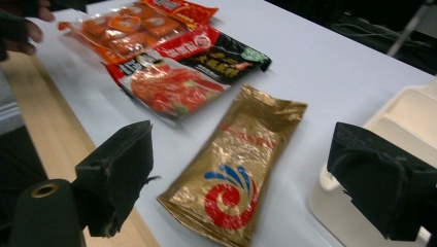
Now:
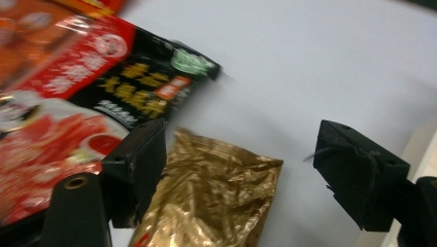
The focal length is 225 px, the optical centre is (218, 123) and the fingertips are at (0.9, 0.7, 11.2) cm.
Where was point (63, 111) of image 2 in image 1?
[175, 65]
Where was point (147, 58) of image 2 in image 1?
[224, 50]
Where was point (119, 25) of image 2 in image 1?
[209, 30]
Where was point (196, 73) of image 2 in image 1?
[257, 61]
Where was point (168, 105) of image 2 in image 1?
[239, 72]
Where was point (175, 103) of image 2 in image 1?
[244, 72]
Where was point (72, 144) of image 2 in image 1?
[183, 79]
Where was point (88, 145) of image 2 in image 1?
[193, 81]
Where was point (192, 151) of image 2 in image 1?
[251, 98]
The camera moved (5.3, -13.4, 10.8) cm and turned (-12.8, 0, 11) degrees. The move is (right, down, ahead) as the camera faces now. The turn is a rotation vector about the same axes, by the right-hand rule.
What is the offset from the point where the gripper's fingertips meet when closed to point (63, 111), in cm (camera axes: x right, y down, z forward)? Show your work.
Match in image 1: (175, 65)
Lens distortion: small
With the camera's turn undone = (175, 65) rotated by (12.8, 0, -11) degrees = (155, 18)
Disparity in y = 18 - 111 = -93 px
Pixels from centre = 18 - 123 = -105 px
Depth = (focal length * move down - pixels from centre * move ahead) / disparity = (225 * (-13.4) - (-105) * 10.8) / (-93) = (-3015 - (-1134)) / (-93) = -1881 / (-93) = 20.2 cm
Right of the camera = (x - centre x) * depth / focal length = (63 - 218) * 20.2 / 225 = -13.9 cm
Down from the camera = (y - centre y) * depth / focal length = (111 - 123) * 20.2 / 225 = -1.1 cm
Offset = (right, down, depth) - fingertips = (-13.9, -1.1, 20.2) - (0.9, 0.7, 11.2) = (-14.8, -1.8, 9.0) cm
Would closing now pinch that exact spot? no
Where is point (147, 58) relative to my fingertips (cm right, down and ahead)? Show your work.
Match in image 1: (224, 50)
Lens distortion: small
With the camera's turn undone = (224, 50) rotated by (12.8, 0, -11) degrees = (204, -10)
Disparity in y = -10 - 58 = -68 px
Pixels from centre = -10 - 123 = -133 px
Depth = (focal length * move down - pixels from centre * move ahead) / disparity = (225 * (-13.4) - (-133) * 10.8) / (-68) = (-3015 - (-1436.4)) / (-68) = -1578.6 / (-68) = 23.2 cm
Right of the camera = (x - centre x) * depth / focal length = (147 - 218) * 23.2 / 225 = -7.3 cm
Down from the camera = (y - centre y) * depth / focal length = (58 - 123) * 23.2 / 225 = -6.7 cm
Offset = (right, down, depth) - fingertips = (-7.3, -6.7, 23.2) - (0.9, 0.7, 11.2) = (-8.2, -7.4, 12.0) cm
Would closing now pinch that exact spot? no
